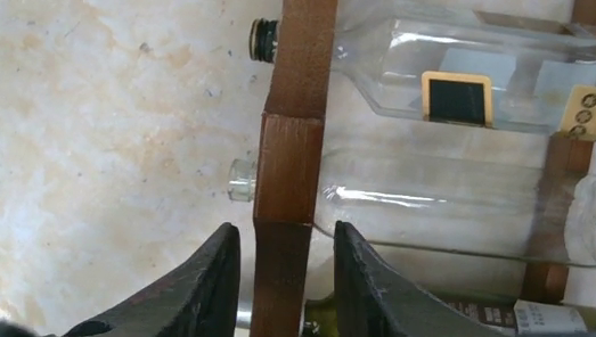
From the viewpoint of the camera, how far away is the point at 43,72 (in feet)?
1.216

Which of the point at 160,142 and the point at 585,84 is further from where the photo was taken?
the point at 160,142

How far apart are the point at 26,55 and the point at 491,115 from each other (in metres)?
0.335

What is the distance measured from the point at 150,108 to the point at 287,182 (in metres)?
0.276

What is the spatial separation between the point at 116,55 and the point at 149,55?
0.025 meters

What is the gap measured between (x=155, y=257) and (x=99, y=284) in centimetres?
5.1

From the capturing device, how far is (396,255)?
390 mm

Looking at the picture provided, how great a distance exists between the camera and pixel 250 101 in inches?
14.78

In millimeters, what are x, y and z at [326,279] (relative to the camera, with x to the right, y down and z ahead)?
(22, 87, 386)

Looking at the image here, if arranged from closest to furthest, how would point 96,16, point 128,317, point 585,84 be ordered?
point 128,317 → point 585,84 → point 96,16

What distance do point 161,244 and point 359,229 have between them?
0.516 feet

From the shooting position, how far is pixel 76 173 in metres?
0.382

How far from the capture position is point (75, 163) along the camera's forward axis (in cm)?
38.1

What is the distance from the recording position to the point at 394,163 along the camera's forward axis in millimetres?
384

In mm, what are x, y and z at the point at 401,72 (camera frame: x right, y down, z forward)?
(63, -59, 299)

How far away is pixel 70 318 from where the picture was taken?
0.400m

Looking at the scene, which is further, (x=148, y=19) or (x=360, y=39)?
(x=148, y=19)

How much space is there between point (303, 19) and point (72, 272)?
343 mm

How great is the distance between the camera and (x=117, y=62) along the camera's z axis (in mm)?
370

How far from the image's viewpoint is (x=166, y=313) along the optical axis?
0.081 metres

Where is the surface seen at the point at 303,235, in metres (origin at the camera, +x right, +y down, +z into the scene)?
(0.002, 0.018, 0.137)

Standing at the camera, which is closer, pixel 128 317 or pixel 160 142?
pixel 128 317

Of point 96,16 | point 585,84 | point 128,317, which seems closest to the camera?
point 128,317
